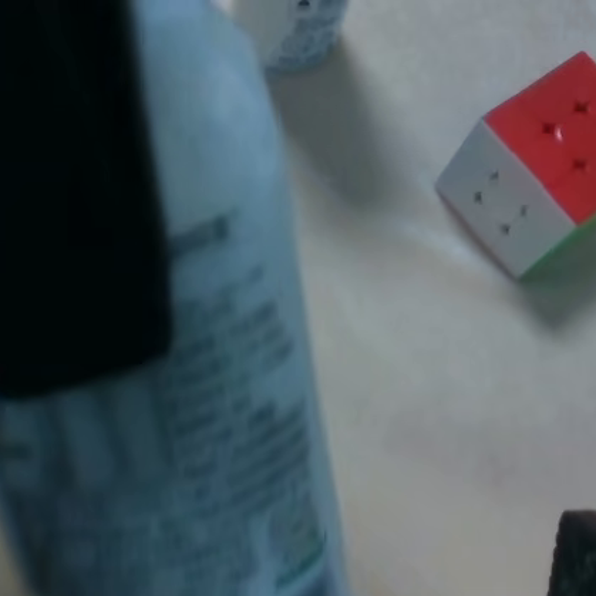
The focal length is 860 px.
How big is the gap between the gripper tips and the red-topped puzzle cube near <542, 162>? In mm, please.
281 mm.
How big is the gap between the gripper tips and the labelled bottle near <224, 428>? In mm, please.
25 mm.
